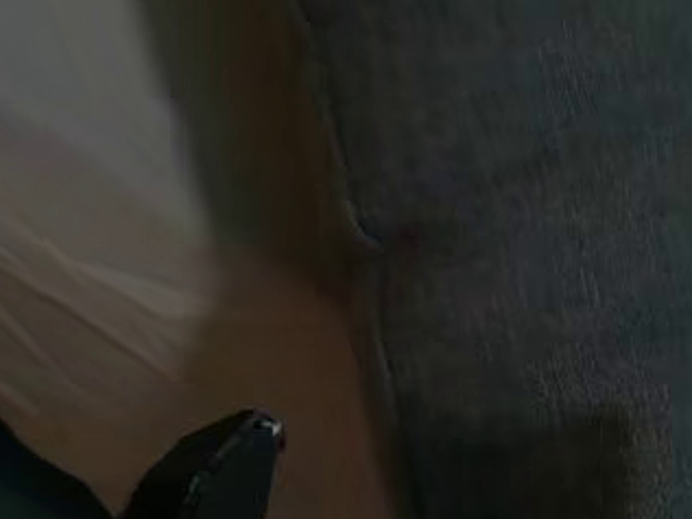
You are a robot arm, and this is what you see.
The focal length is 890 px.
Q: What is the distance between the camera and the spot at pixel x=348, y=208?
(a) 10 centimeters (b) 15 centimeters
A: b
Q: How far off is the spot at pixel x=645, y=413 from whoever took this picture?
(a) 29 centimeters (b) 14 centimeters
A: b
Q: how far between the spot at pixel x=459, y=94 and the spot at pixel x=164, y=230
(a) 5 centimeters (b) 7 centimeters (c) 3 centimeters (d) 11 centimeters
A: d
